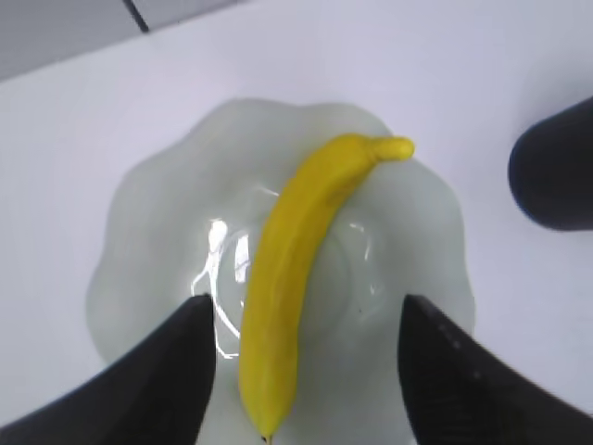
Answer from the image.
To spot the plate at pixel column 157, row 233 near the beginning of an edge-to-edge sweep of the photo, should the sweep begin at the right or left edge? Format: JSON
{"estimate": "left"}

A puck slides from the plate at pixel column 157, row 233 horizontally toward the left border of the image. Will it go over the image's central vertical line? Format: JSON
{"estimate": "no"}

